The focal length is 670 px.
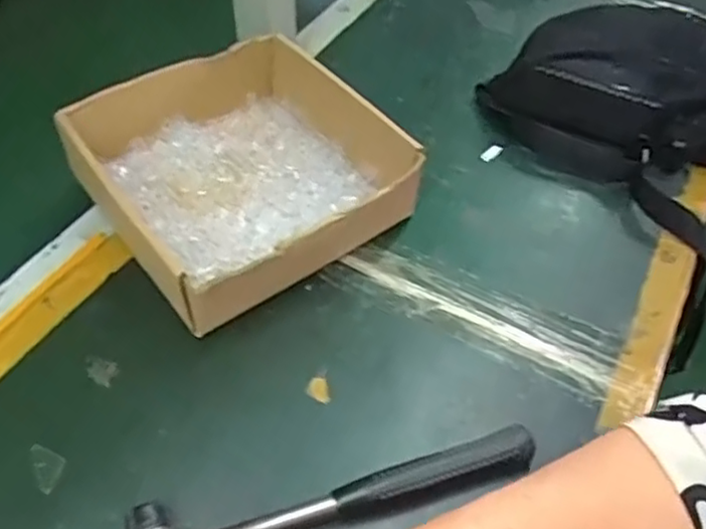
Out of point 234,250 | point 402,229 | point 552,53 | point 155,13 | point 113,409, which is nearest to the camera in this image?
point 113,409

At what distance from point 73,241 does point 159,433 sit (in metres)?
0.180

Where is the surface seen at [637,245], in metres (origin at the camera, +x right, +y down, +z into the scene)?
(0.228, -0.015, 0.536)

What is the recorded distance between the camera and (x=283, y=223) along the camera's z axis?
49.6cm

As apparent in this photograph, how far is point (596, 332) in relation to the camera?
479 millimetres

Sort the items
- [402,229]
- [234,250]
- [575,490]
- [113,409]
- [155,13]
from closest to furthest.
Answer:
[575,490] < [113,409] < [234,250] < [402,229] < [155,13]

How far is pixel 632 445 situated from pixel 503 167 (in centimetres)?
31.2

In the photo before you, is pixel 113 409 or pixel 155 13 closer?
pixel 113 409

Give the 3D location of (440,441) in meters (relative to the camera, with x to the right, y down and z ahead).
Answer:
(0.055, 0.111, 0.421)

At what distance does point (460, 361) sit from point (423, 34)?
0.381 metres

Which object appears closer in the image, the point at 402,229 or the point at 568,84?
the point at 402,229

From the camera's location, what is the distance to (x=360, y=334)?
46.4 centimetres

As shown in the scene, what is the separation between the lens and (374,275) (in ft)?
1.640

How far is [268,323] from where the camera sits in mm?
462

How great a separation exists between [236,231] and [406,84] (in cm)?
25.5

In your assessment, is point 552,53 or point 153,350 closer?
point 153,350

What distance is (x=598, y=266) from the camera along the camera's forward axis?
1.730ft

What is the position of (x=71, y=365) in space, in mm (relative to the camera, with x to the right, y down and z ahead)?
(-183, 66, 435)

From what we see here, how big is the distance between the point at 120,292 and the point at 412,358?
21.1 centimetres

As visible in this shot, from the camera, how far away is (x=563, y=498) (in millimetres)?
306

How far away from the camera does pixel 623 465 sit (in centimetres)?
32.0

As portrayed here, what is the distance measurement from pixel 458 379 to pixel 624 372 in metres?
0.114

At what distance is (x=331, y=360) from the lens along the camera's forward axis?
449 mm
